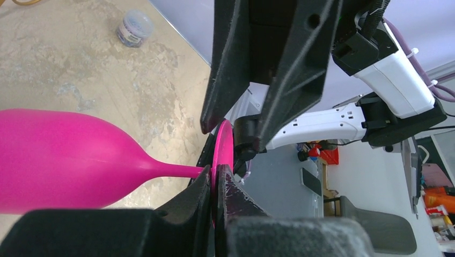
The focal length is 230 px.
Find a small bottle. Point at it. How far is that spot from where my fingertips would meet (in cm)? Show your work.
Where the fingertips would meet: pixel (218, 169), depth ≈ 14.8 cm
Small bottle: pixel (134, 29), depth ≈ 47.1 cm
Forward = object depth - fingertip depth = 47.1 - 14.8 = 32.3 cm
Right of the fingertips ≈ -19.0 cm
Down from the fingertips ≈ -23.3 cm
Total distance = √(forward² + right² + down²) = √(32.3² + (-19.0)² + (-23.3)²) = 44.1 cm
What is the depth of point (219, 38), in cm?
15.8
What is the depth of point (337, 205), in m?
2.144
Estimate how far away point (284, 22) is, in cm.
16.1
